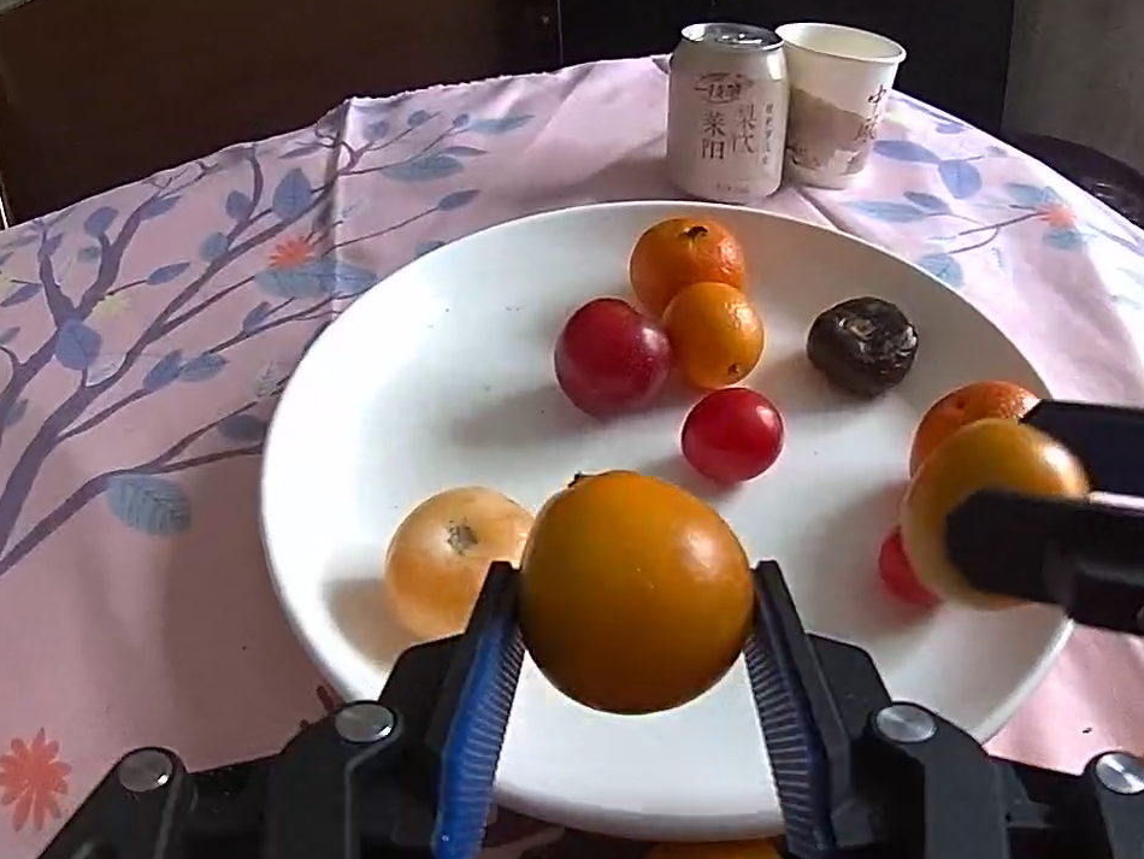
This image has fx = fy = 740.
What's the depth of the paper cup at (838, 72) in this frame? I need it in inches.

I'd estimate 13.9 in.

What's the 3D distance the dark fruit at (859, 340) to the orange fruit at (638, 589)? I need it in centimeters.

Roughly 18.3 cm.

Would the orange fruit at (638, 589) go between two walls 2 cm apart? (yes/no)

no

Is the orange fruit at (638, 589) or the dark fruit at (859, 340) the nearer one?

Looks like the orange fruit.

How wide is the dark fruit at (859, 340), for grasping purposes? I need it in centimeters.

3.7 cm

